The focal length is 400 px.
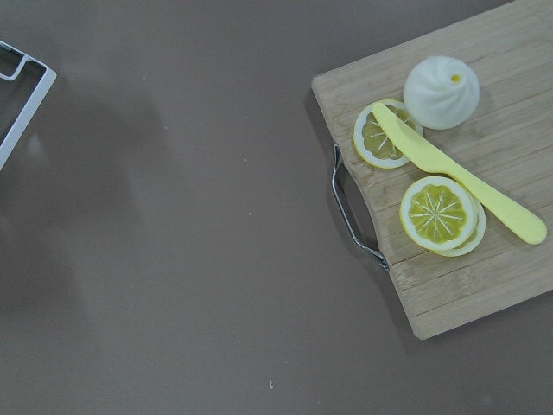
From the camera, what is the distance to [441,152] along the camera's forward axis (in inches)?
12.97

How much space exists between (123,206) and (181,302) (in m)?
0.10

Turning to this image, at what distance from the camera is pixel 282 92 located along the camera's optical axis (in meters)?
0.37

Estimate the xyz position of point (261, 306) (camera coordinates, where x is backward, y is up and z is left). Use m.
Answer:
(-0.346, -0.083, 0.013)

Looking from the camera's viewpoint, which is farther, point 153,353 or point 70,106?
point 70,106

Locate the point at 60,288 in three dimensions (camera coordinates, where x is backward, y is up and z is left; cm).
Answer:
(-35.5, -6.9, 19.1)

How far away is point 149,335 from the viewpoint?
13.65 inches

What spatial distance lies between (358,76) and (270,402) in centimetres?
28.8

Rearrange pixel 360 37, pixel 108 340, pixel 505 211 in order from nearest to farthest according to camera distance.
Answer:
pixel 505 211 → pixel 108 340 → pixel 360 37

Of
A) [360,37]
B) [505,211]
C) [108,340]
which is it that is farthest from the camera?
[360,37]

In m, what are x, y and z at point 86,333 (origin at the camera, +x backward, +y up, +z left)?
(-0.349, -0.107, 0.165)

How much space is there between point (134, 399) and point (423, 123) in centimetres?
33.4

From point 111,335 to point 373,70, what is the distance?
1.064ft

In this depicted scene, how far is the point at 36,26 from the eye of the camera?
0.39 meters

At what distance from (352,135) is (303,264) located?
11.9cm

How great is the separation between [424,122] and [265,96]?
14.0 cm

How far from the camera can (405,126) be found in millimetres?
334

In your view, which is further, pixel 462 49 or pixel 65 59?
pixel 65 59

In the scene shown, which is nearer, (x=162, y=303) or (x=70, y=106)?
(x=162, y=303)

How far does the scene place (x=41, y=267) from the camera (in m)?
0.36

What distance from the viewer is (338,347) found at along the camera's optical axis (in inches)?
13.35

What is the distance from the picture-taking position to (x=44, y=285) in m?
0.36

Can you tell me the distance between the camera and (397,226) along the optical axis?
13.15 inches
